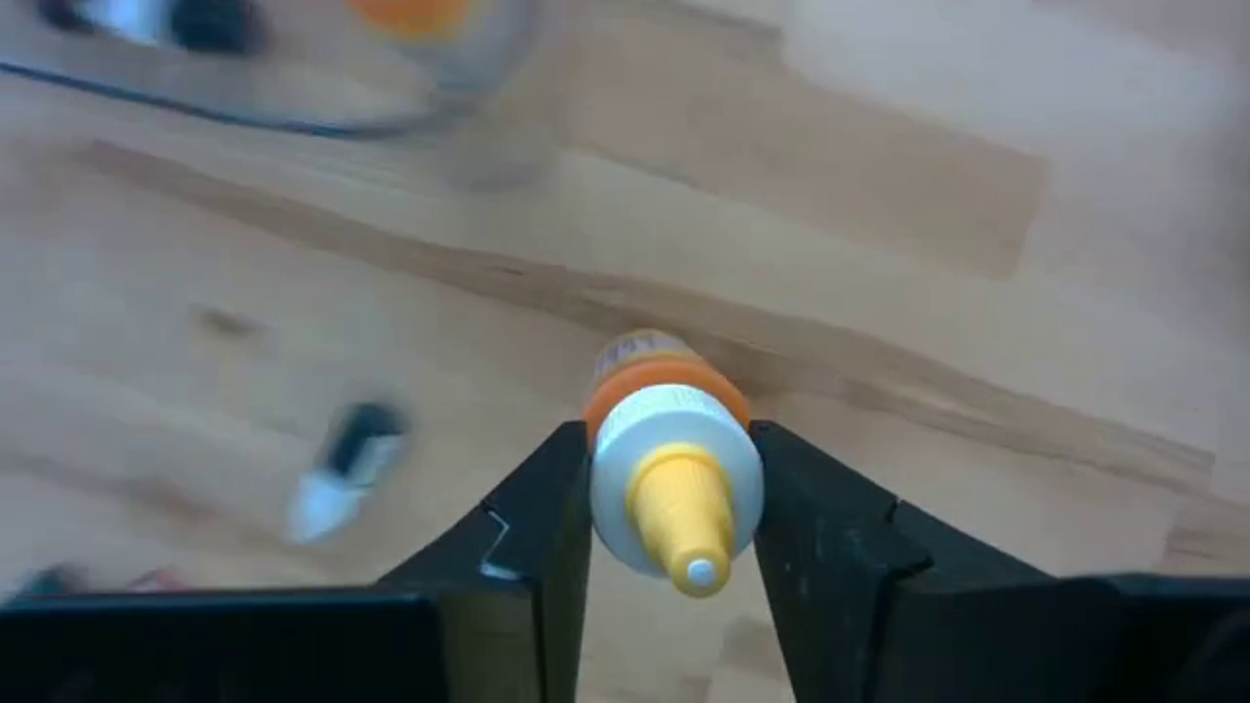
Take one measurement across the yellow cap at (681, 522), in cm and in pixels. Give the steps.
True span: about 1.3 cm
Opposite edges: (643, 542), (729, 499)
Span in pixels = sqrt((729 - 643)^2 + (542 - 499)^2) = 96 px
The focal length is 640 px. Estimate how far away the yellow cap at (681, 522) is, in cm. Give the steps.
Depth = focal length * true span / span in pixels = 640 * 1.3 / 96 = 8.7 cm
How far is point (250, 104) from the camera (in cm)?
21.3
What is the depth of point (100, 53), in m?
0.214
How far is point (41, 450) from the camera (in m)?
0.223
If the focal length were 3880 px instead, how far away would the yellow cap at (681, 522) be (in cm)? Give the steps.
Depth = focal length * true span / span in pixels = 3880 * 1.3 / 96 = 52.5 cm
